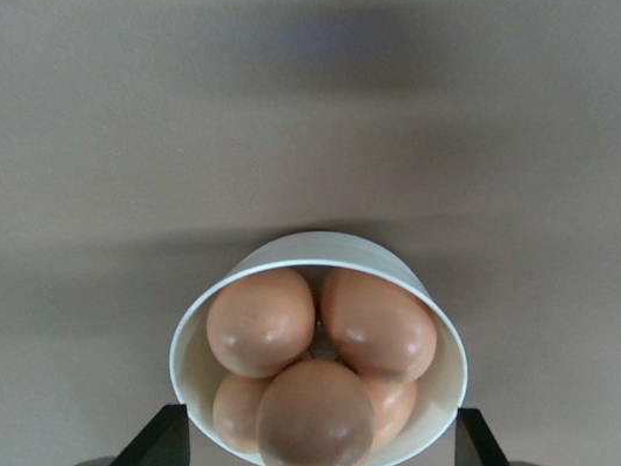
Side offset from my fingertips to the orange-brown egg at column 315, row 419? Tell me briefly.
Maybe 0.003 m left.

